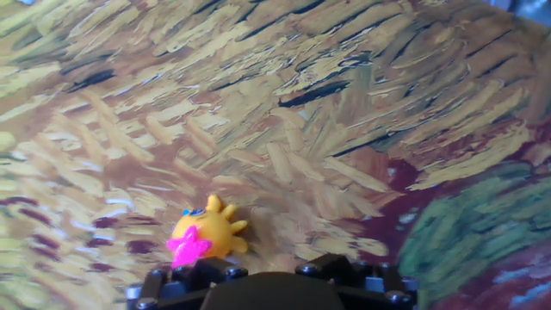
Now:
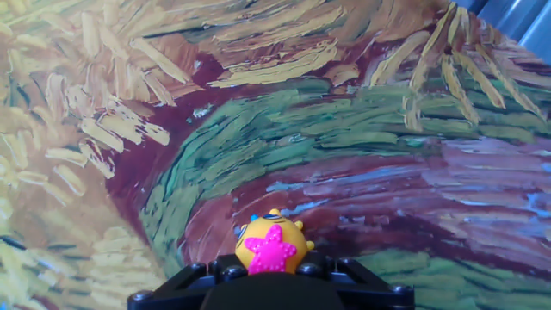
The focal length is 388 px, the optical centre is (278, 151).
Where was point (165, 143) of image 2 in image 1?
[382, 254]
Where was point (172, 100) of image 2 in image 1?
[376, 211]
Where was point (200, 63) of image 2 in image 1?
[393, 170]
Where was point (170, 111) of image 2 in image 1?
[378, 222]
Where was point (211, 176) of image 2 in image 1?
[435, 278]
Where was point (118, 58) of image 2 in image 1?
[313, 180]
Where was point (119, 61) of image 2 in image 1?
[315, 183]
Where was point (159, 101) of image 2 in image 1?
[364, 214]
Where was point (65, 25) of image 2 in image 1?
[253, 158]
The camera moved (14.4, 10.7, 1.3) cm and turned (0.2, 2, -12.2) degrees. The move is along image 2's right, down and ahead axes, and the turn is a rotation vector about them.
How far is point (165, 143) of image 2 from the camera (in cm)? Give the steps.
Match in image 1: (382, 254)
Lens distortion: small
Corrected for the turn = (382, 254) rotated by (-0.2, -2, 12.2) degrees = (344, 273)
Shift in x = 344 - 165 = 179 px
Pixels from centre = 344 - 278 = 66 px
Depth = (focal length * move right - pixels from centre * move ahead) / shift = (388 * 14.4 - 66 * 1.3) / 179 = (5587.2 - 85.8) / 179 = 5501.4 / 179 = 30.7 cm
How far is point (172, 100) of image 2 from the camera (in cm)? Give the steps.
Match in image 1: (376, 211)
Lens distortion: small
Corrected for the turn = (376, 211) rotated by (-0.2, -2, 12.2) degrees = (347, 230)
Shift in x = 347 - 172 = 175 px
Pixels from centre = 347 - 278 = 69 px
Depth = (focal length * move right - pixels from centre * move ahead) / shift = (388 * 14.4 - 69 * 1.3) / 175 = (5587.2 - 89.7) / 175 = 5497.5 / 175 = 31.4 cm
